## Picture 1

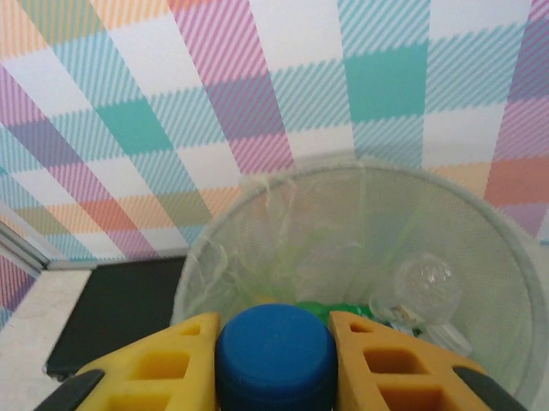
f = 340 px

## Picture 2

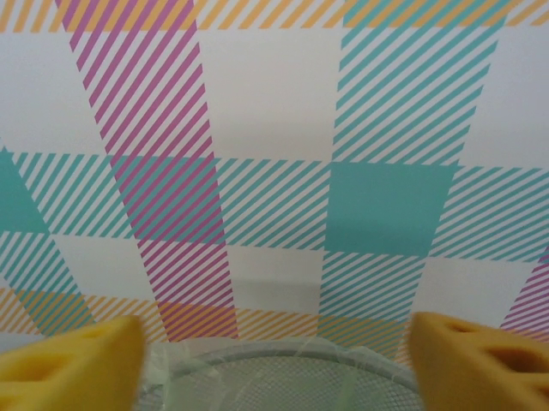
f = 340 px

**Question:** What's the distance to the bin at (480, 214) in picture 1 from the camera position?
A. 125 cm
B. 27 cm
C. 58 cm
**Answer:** B.

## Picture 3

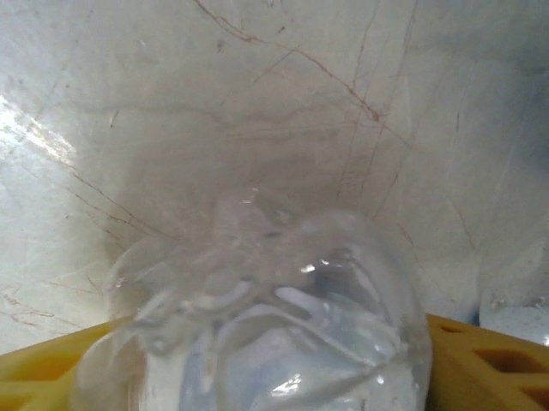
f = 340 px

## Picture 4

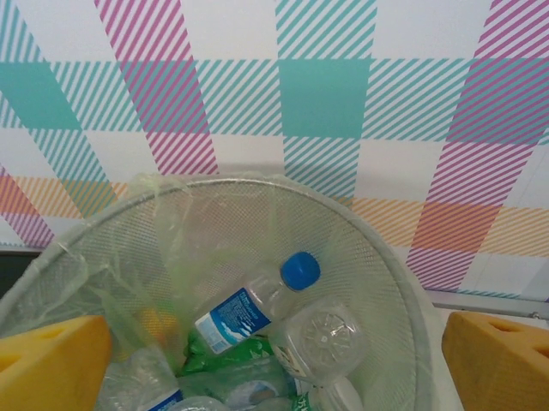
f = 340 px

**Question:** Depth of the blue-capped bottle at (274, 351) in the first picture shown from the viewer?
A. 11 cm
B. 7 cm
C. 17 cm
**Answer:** B.

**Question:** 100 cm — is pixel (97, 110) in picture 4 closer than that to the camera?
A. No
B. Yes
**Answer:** B.

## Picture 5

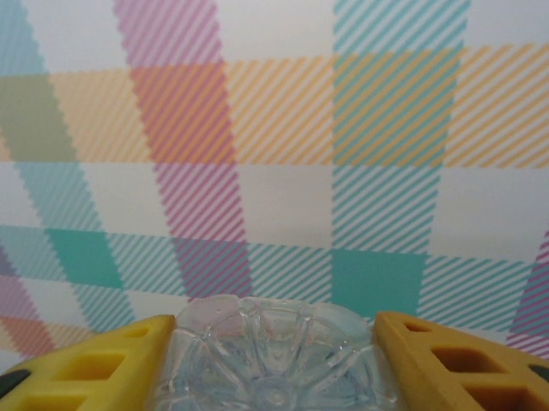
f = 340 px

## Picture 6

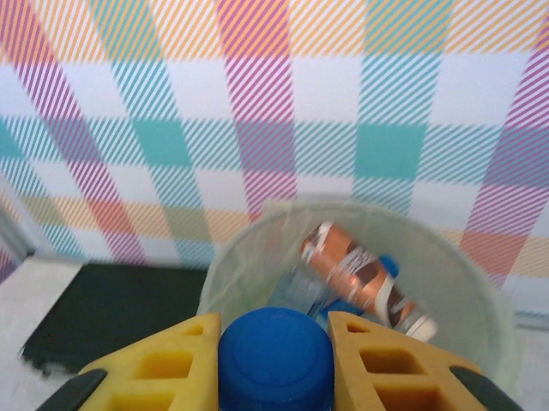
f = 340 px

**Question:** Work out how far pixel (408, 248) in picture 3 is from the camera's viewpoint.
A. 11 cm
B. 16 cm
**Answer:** A.

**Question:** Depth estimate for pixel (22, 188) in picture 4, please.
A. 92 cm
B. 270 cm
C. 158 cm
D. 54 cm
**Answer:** D.

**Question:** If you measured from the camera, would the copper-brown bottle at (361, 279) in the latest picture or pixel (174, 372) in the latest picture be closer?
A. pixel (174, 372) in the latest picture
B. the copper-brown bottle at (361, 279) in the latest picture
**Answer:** A.

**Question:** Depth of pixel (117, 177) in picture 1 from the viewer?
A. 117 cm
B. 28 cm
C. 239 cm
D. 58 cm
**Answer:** D.

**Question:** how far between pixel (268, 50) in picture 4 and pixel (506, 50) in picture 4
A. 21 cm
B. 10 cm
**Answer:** A.

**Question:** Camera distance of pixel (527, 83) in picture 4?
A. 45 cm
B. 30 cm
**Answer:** B.

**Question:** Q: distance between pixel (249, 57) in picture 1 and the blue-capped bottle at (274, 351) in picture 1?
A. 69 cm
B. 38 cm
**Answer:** B.

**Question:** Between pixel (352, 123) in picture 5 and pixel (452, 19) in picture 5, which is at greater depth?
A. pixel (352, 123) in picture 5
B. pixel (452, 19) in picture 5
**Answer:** A.

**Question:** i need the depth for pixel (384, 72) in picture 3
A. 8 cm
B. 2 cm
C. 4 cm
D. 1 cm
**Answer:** A.

